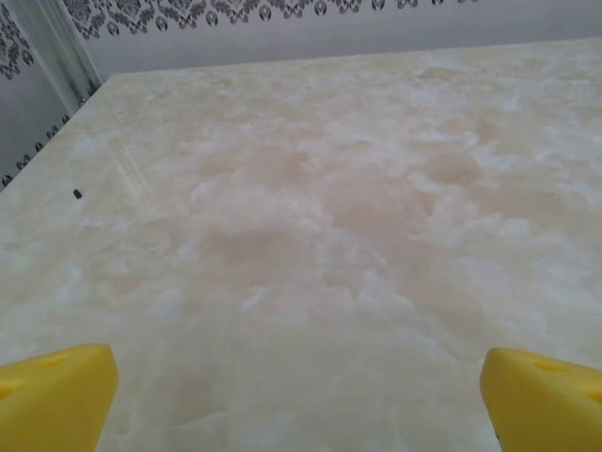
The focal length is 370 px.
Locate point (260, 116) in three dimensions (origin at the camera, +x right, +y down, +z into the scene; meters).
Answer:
(-0.031, -0.099, 0.325)

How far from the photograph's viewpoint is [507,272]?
0.626ft

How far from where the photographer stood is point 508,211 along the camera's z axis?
21.9 cm

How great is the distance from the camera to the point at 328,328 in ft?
0.595

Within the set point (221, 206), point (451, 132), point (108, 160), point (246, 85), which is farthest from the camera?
point (246, 85)

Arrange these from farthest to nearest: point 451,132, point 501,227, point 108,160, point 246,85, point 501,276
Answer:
point 246,85, point 108,160, point 451,132, point 501,227, point 501,276

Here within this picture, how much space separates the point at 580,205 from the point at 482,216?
0.058 meters

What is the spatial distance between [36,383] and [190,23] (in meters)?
0.417

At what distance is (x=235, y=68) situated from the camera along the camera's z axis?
1.323ft

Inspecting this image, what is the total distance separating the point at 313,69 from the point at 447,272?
27.0 centimetres

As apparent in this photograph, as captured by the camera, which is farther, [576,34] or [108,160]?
[576,34]

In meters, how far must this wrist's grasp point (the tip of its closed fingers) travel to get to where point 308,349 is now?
0.085

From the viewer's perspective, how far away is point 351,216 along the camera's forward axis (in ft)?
0.755

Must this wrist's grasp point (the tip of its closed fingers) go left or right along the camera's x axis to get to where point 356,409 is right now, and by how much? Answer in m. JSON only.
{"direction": "right", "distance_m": 0.025}

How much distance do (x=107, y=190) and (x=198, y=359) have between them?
163mm

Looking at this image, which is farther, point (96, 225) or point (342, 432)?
point (96, 225)

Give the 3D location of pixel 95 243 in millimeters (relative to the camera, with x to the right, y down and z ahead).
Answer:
(-130, 9, 240)

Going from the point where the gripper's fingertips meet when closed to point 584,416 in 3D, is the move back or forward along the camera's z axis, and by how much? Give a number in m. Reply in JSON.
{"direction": "back", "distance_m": 0.032}

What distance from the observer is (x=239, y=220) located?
239 millimetres

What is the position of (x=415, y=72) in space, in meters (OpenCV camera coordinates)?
(0.115, -0.150, 0.351)

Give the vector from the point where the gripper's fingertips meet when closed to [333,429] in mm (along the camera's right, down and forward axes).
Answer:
(15, 48, 57)

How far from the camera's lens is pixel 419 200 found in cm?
23.3

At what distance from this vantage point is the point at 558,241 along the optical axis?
20.0 cm

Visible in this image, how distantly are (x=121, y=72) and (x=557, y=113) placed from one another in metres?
0.449

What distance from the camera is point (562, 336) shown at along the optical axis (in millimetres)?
165
